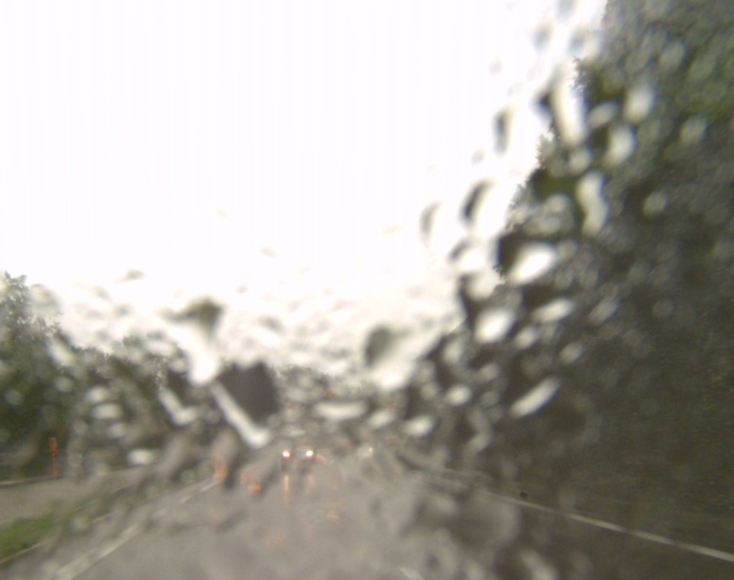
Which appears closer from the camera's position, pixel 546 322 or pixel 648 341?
pixel 648 341

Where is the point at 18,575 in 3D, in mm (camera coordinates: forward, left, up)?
(6540, 4298, -3418)

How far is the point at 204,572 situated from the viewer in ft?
22.9

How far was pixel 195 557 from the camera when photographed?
7883 mm

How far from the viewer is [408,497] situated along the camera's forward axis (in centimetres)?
1606

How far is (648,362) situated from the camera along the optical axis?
47.4 feet

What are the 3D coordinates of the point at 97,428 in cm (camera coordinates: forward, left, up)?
(4460, 2093, -1029)

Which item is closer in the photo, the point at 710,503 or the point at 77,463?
the point at 710,503

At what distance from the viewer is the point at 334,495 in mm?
16791

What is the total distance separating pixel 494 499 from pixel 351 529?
6477mm

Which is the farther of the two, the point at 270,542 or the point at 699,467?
the point at 699,467

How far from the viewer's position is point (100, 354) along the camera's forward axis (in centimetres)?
7034

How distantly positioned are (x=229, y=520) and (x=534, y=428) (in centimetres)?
1097

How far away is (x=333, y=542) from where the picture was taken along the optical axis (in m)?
9.34

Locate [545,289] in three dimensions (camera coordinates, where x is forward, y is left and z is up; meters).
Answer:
(23.28, -5.85, -0.23)

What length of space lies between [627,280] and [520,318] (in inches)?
338

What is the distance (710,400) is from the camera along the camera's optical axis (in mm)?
11927

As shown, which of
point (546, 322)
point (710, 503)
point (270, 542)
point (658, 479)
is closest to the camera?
point (270, 542)

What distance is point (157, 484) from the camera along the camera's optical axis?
17356mm

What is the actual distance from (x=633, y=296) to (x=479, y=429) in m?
10.5

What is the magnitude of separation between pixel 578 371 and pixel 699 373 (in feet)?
17.8

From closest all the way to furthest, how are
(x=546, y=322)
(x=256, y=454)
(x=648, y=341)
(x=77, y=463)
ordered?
(x=648, y=341)
(x=546, y=322)
(x=77, y=463)
(x=256, y=454)

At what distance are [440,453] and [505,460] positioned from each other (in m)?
11.8
